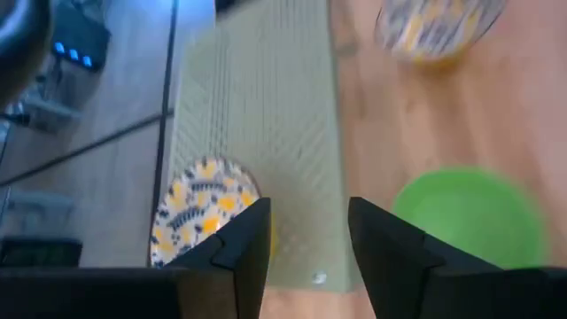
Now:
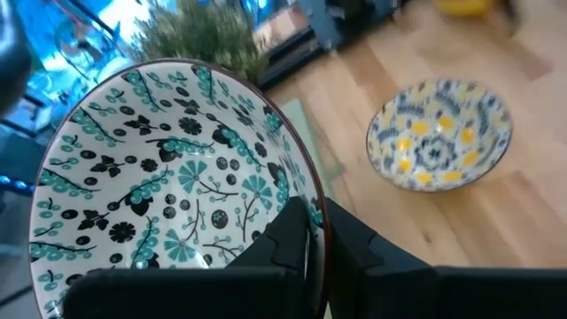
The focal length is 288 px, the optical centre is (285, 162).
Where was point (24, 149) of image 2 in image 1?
[75, 20]
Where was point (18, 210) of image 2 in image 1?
[73, 79]
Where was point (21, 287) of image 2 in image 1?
[84, 144]
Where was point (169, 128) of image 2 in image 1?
out of view
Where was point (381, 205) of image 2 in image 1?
[381, 77]
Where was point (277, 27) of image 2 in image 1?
out of view
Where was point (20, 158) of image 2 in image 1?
[71, 27]
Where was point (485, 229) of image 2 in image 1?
[456, 101]
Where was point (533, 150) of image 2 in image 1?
[524, 38]
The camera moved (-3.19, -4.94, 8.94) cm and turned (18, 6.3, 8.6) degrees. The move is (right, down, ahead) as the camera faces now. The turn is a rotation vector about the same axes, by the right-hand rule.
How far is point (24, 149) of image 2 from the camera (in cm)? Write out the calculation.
In image 1: (75, 20)
Lens distortion: small
With the camera's turn undone = (75, 20) rotated by (-18, -6.3, -8.6) degrees = (30, 147)
Shift in x = 30 − 24 = 6 px, too small to triangulate
Depth by eye ≈ 262.0 cm
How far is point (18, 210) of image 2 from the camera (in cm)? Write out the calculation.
In image 1: (73, 79)
Lens distortion: small
With the camera's turn undone = (73, 79) rotated by (-18, -6.3, -8.6) degrees = (22, 205)
Shift in y = 205 − 210 = -5 px, too small to triangulate
Depth by eye ≈ 272.2 cm
